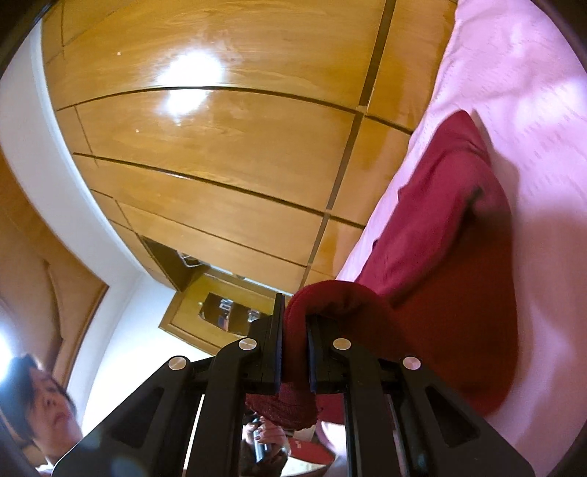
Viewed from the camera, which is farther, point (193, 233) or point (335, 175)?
point (193, 233)

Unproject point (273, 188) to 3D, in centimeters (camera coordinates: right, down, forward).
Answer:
(-6.6, -19.1, 73.9)

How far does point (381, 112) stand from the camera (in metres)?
0.421

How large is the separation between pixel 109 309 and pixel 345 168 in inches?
125.62

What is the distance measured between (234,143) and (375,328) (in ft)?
2.152

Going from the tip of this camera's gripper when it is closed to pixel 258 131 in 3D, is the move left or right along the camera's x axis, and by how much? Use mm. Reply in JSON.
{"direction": "left", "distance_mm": 98}

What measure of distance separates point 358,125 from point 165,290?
10.038 ft

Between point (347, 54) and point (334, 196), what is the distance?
1.407ft

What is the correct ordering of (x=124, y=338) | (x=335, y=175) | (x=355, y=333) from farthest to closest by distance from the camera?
(x=124, y=338) > (x=335, y=175) > (x=355, y=333)

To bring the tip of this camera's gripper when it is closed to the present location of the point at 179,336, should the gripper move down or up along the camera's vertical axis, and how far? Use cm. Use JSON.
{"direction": "down", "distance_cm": 109.4}

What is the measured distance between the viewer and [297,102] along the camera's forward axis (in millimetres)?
463

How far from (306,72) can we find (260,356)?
1.731 ft

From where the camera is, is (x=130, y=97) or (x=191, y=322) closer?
(x=130, y=97)

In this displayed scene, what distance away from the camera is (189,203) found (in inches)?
37.43

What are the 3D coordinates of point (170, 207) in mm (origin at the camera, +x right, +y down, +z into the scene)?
(-618, -198, 1019)

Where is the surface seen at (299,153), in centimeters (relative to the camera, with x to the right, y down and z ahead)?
(1.7, -25.5, 59.3)

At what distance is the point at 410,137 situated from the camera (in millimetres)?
440

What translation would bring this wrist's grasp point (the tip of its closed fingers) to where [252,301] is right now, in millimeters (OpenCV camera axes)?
(-524, 667, 2688)

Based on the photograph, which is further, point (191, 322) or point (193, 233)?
point (191, 322)

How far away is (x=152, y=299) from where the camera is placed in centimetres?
262.0

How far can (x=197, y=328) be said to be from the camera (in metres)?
2.525

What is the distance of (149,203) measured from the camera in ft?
3.439

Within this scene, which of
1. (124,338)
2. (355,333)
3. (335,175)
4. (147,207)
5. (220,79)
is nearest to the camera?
(355,333)

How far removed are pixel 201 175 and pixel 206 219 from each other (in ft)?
0.924

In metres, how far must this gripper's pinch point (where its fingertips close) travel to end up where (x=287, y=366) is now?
0.044

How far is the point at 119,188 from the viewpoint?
3.297 ft

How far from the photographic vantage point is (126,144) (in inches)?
28.66
